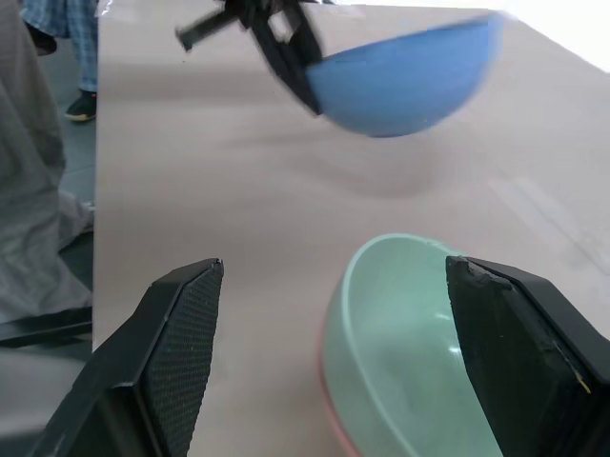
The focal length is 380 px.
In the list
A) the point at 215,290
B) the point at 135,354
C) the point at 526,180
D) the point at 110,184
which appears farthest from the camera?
the point at 526,180

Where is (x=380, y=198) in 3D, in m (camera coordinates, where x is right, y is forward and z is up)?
(0.072, 0.336, 0.027)

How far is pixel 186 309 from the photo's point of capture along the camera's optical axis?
0.072 m

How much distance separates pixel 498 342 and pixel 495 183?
1.183 feet

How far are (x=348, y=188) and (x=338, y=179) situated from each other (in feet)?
0.043

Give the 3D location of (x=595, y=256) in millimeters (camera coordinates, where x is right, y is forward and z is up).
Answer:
(270, 340, -26)

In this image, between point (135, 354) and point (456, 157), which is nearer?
point (135, 354)

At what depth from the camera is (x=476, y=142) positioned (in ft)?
1.404

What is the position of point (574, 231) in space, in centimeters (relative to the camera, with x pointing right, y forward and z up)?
(26.3, 35.7, -0.3)

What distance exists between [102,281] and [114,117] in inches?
7.20

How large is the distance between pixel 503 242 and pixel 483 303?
0.293 metres

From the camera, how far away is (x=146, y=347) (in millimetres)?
61

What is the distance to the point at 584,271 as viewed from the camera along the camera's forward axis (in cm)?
32.5

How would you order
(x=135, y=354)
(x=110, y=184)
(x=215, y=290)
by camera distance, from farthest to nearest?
1. (x=110, y=184)
2. (x=215, y=290)
3. (x=135, y=354)

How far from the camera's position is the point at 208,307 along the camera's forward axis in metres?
0.089

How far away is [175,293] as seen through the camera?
0.072 metres

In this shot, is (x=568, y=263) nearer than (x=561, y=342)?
No

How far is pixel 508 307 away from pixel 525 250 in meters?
0.306

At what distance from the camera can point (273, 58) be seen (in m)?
0.249

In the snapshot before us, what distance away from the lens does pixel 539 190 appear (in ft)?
1.282

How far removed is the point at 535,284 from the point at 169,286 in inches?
2.88

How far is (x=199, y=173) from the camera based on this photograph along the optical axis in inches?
12.73

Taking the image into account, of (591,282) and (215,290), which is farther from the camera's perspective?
(591,282)
